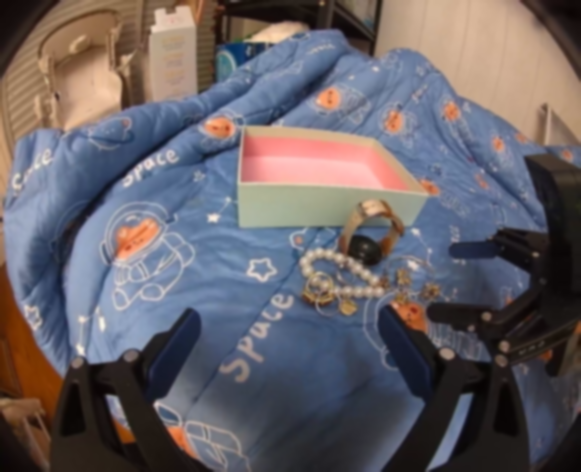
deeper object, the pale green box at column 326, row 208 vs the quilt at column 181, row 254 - the pale green box
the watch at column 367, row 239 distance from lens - 21.2 cm
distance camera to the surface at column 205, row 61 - 59.6 cm
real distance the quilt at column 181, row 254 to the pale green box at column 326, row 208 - 13.3 cm
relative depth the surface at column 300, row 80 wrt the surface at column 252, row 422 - 21.4 cm
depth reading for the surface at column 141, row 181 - 19.3 cm
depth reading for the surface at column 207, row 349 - 12.1 cm
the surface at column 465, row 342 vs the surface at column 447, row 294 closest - the surface at column 465, row 342
